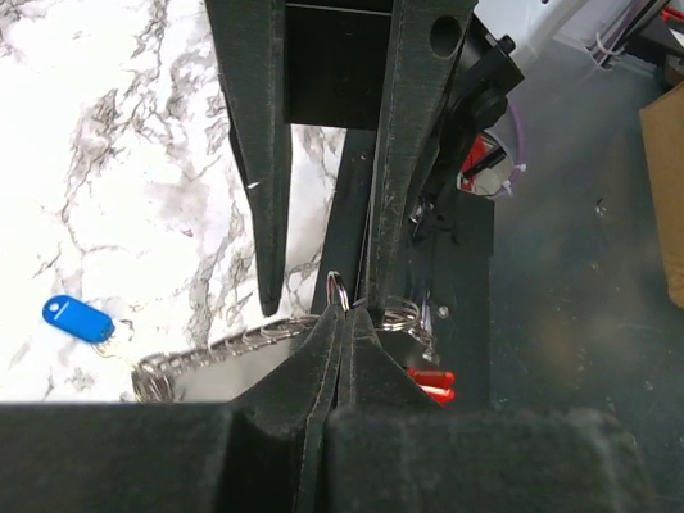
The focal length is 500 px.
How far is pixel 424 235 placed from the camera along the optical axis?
460mm

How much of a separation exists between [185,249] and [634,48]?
2.208ft

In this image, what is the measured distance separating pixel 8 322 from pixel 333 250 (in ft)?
0.784

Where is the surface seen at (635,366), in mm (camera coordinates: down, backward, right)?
(106, -468, 284)

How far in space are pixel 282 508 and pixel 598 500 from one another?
37 millimetres

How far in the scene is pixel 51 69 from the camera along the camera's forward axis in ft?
1.435

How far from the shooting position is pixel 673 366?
0.480 metres

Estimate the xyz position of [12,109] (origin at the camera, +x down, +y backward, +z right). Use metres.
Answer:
(-0.118, -0.412, -0.263)

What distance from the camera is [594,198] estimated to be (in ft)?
1.818

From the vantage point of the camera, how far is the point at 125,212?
1.310 ft

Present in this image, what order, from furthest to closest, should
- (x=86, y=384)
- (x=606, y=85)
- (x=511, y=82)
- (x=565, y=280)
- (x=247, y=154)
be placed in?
(x=606, y=85) > (x=565, y=280) > (x=511, y=82) > (x=86, y=384) > (x=247, y=154)

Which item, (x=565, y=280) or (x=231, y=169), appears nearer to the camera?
(x=231, y=169)

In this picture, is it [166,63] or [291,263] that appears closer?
[291,263]

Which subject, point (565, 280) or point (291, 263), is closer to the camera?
point (291, 263)

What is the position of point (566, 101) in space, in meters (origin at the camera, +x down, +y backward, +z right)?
(-0.196, -0.618, 0.285)

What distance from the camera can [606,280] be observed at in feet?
1.659

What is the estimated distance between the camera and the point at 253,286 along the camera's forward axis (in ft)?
1.317

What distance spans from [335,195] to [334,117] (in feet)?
0.918

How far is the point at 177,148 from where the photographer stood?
0.437 metres

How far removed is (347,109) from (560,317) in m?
0.372

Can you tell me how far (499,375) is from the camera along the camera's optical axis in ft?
1.393

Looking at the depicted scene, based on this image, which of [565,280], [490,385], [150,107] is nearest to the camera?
[490,385]

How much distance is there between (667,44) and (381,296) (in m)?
0.777
